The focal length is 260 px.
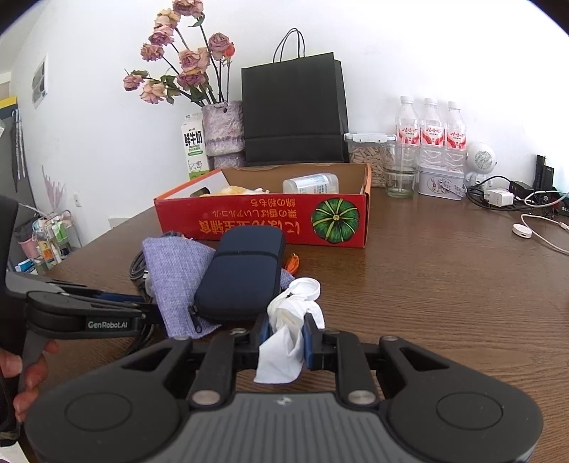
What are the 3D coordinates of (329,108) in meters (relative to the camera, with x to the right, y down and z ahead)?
(0.097, -0.331, 0.520)

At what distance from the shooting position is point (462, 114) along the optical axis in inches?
19.27

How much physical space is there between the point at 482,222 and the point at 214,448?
500mm

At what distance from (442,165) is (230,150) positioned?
0.54 m

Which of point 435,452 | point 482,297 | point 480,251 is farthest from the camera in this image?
point 480,251

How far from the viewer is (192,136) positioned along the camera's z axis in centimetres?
69.5

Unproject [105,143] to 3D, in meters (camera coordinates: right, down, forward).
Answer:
(-0.860, -0.542, 0.964)

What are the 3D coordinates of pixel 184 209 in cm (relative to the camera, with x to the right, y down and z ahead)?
(-15.3, -7.2, 37.3)

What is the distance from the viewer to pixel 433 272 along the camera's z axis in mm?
265

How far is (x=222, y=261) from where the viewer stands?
234mm

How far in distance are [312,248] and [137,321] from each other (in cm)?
23.3

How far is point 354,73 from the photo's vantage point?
548 millimetres

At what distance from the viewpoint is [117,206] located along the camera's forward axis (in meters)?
1.12

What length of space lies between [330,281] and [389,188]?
1.116 feet

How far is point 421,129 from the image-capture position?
0.52m

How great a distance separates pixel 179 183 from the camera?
36.08 inches

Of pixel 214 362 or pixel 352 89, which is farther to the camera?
pixel 352 89

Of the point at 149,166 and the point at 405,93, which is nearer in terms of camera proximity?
the point at 405,93

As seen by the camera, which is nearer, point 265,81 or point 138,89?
point 265,81

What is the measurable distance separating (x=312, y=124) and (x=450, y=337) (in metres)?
0.53

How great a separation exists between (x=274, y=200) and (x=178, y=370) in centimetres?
27.6

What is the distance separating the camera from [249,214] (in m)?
0.35

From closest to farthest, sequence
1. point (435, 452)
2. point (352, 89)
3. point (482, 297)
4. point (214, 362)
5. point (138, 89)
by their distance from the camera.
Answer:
point (435, 452) → point (214, 362) → point (482, 297) → point (352, 89) → point (138, 89)
